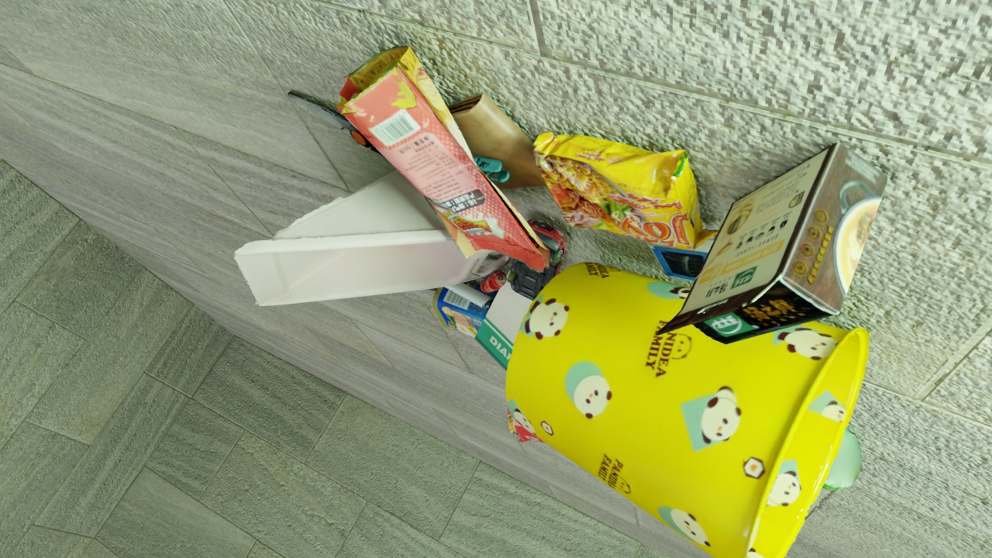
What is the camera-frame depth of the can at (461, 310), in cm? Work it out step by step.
Edges: (433, 295), (485, 316)
True size across the view ~ 7.9 cm
Size in the image = sqrt((485 - 433)**2 + (316 - 295)**2) = 56 px
Focal length ~ 710 px
Distance = focal length * true size / size in the image = 710 * 7.9 / 56 = 100.2 cm
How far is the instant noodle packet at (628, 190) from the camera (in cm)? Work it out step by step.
Edges: (540, 174), (698, 199)
True size across the view ~ 12.4 cm
Size in the image = sqrt((698 - 540)**2 + (199 - 174)**2) = 160 px
Distance = focal length * true size / size in the image = 710 * 12.4 / 160 = 55.0 cm
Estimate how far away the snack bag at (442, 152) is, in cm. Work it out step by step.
Edges: (390, 49), (539, 270)
True size across the view ~ 22.4 cm
Size in the image = sqrt((539 - 390)**2 + (270 - 49)**2) = 267 px
Distance = focal length * true size / size in the image = 710 * 22.4 / 267 = 59.6 cm
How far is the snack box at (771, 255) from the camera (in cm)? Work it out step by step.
Edges: (843, 144), (727, 343)
True size across the view ~ 14.8 cm
Size in the image = sqrt((843 - 727)**2 + (343 - 144)**2) = 230 px
Distance = focal length * true size / size in the image = 710 * 14.8 / 230 = 45.7 cm
